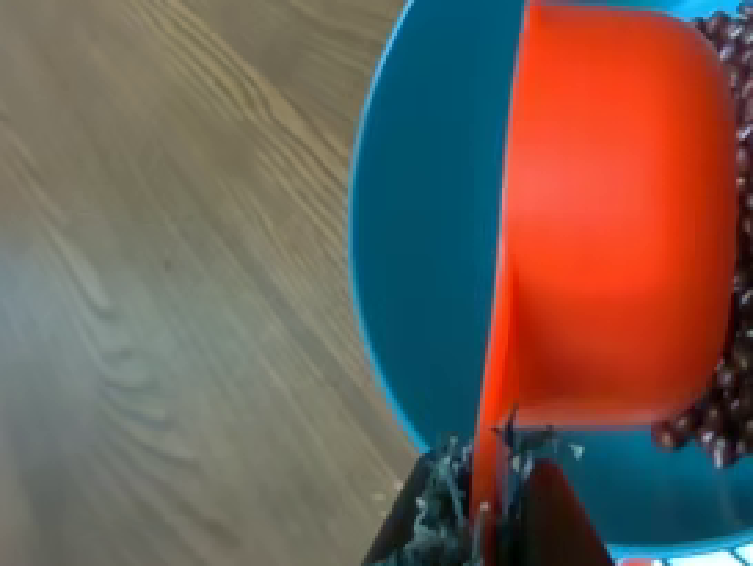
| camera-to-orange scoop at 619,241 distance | 10.7cm. |
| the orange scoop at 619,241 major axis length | 5.6cm. |
